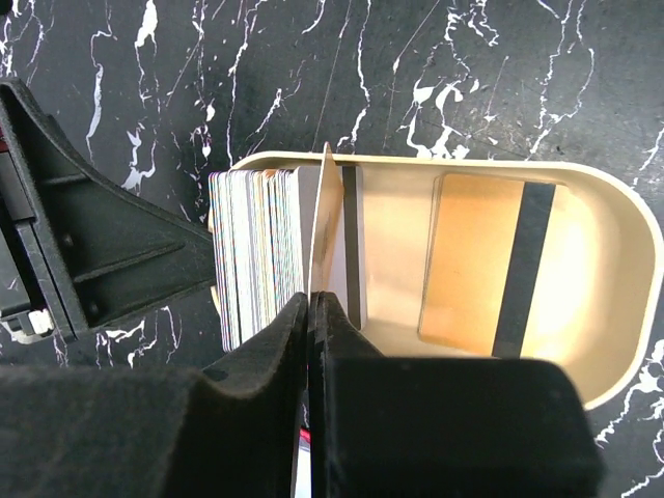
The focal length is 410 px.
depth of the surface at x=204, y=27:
9 in
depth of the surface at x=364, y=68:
8 in
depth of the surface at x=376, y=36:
8 in
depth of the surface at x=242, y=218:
7 in
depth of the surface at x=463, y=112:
8 in
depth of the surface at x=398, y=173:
8 in
